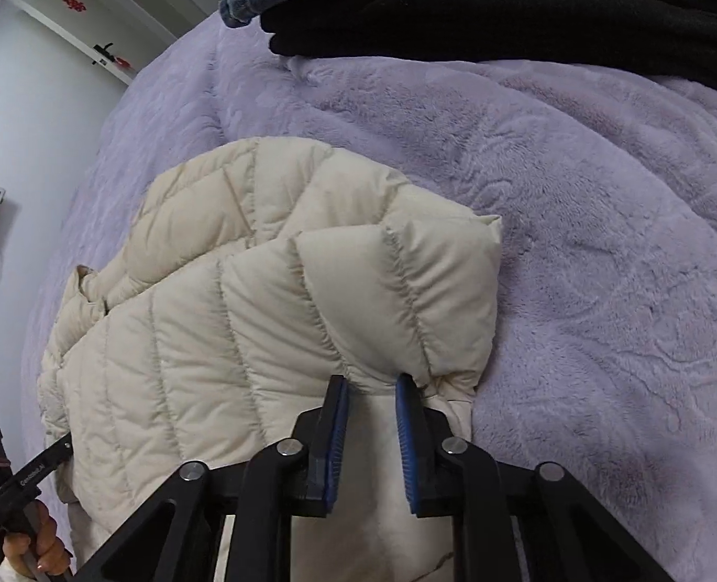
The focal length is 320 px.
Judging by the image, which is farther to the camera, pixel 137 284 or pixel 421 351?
pixel 137 284

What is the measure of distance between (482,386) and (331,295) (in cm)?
5.6

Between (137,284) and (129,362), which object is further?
(137,284)

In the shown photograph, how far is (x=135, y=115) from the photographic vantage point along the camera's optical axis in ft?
1.660

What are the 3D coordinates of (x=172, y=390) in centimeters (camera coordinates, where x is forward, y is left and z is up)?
(10.7, 7.3, -3.8)

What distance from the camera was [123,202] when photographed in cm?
28.1

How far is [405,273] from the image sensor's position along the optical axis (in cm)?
9.2

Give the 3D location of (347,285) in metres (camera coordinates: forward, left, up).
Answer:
(0.096, 0.003, 0.002)

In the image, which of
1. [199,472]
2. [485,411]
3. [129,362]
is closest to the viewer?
[199,472]

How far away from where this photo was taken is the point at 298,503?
2.39 inches

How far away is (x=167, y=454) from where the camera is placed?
10.0 cm

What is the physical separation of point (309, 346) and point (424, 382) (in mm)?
38

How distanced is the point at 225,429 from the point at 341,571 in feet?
0.208

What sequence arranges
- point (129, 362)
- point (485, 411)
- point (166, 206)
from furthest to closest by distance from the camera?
point (166, 206)
point (129, 362)
point (485, 411)

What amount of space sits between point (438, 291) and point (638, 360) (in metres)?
0.070

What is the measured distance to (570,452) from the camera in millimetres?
71

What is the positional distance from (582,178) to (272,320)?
11.9 cm

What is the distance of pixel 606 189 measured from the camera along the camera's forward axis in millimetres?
83

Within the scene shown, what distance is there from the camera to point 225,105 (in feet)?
0.736

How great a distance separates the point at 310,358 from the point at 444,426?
4.7cm

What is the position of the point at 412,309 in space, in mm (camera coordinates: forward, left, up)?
(92, -16, -5)

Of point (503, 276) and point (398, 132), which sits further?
point (398, 132)

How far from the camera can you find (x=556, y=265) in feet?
0.299
